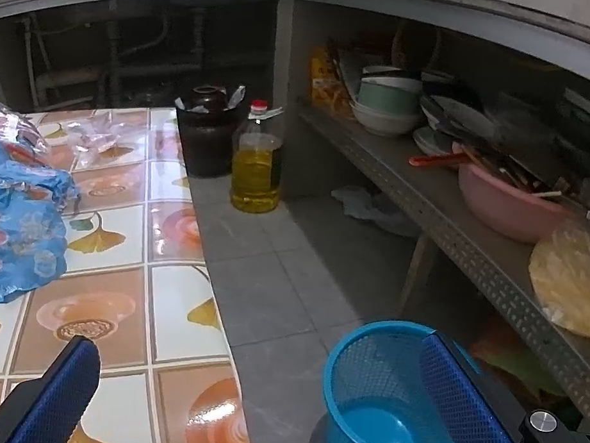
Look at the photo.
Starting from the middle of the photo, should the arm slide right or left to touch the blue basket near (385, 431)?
right
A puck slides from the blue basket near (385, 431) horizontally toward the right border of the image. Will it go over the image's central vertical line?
no
